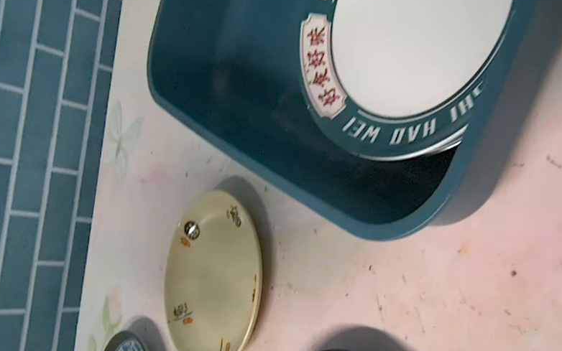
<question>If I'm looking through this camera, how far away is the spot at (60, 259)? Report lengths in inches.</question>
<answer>Looks like 29.4 inches.</answer>
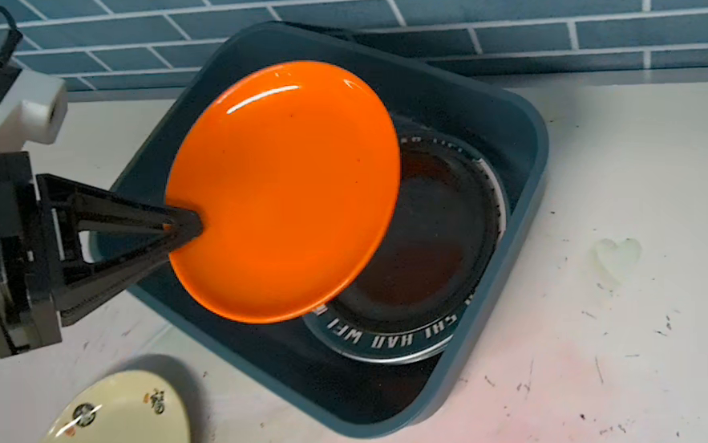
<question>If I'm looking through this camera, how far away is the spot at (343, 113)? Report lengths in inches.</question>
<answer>Looks like 14.1 inches.</answer>
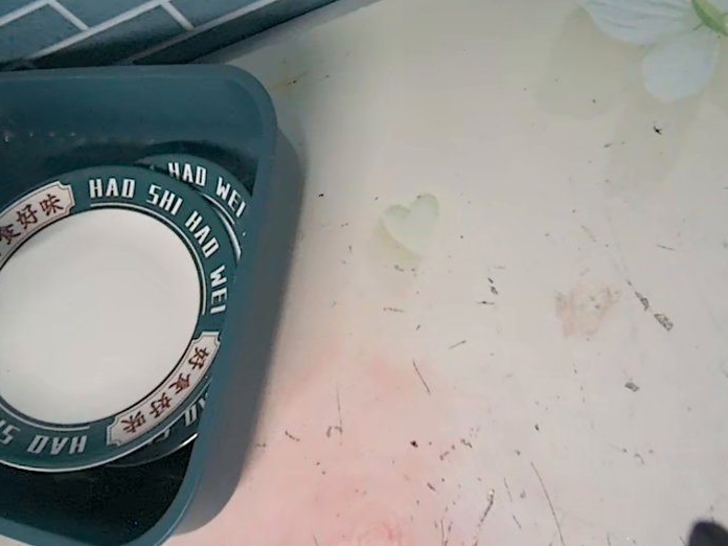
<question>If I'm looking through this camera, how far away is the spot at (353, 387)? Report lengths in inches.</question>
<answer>Looks like 15.7 inches.</answer>
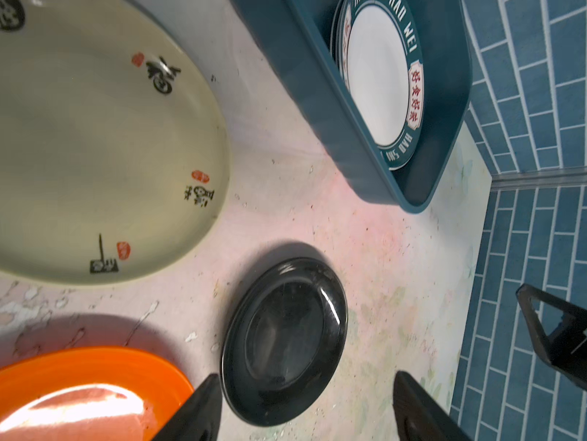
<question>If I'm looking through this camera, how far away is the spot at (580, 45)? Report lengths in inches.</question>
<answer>Looks like 13.7 inches.</answer>
